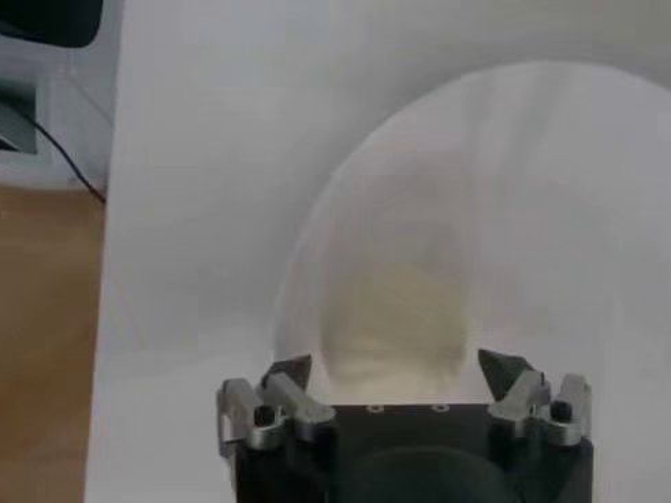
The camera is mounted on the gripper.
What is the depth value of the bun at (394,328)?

9.9 inches

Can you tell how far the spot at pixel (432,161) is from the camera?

9.4 inches

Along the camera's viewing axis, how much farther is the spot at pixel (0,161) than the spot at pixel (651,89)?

20.6 inches

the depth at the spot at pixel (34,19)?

27.8 inches

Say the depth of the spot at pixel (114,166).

9.8 inches

